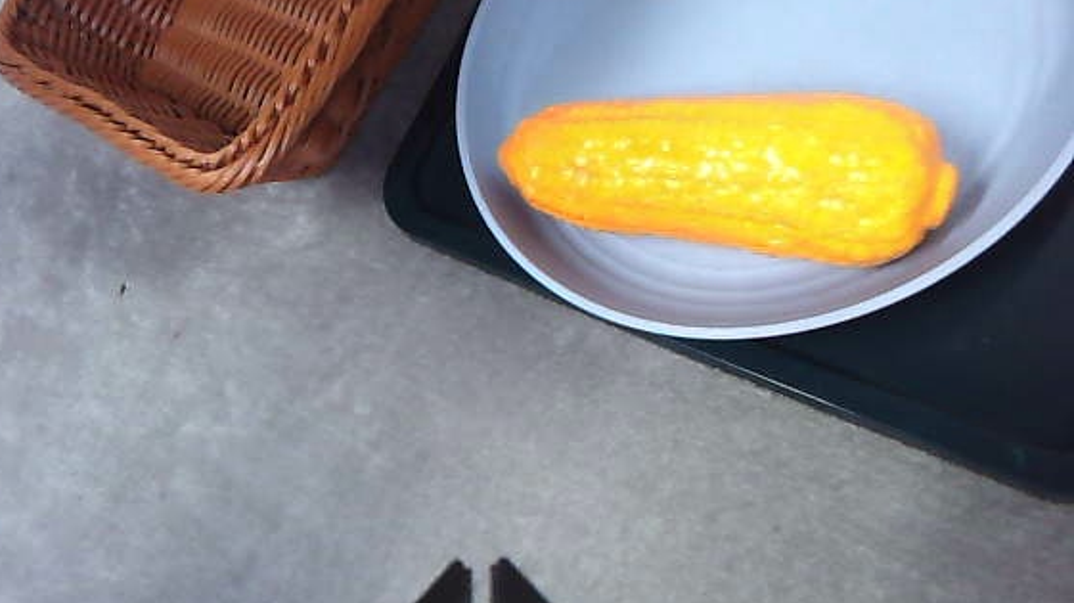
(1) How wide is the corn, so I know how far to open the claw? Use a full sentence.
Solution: Width-wise, the corn comes in at 4.1 centimeters.
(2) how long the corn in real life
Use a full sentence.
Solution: The longest side of the corn is approximately 12.9 centimeters.
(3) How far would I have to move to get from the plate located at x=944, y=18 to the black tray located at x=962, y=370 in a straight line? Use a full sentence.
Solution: The plate located at x=944, y=18 and the black tray located at x=962, y=370 are 11.3 centimeters apart.
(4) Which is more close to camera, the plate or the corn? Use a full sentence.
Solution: For the plate versus the corn, closer to the camera is the corn.
